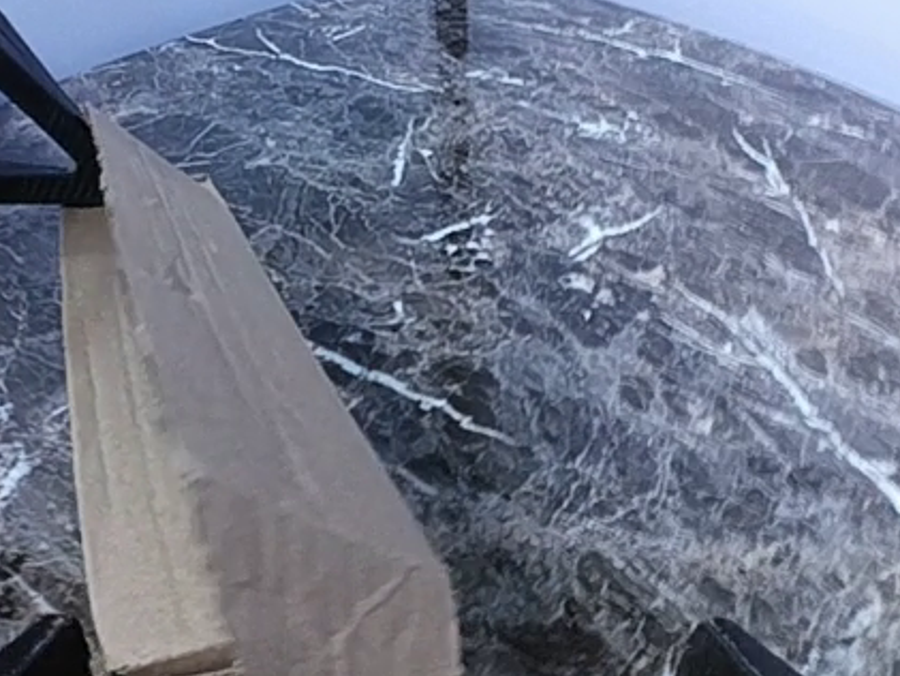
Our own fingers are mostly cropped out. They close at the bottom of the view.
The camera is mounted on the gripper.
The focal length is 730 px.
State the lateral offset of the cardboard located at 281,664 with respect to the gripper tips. Best guess: 0.6in to the left.
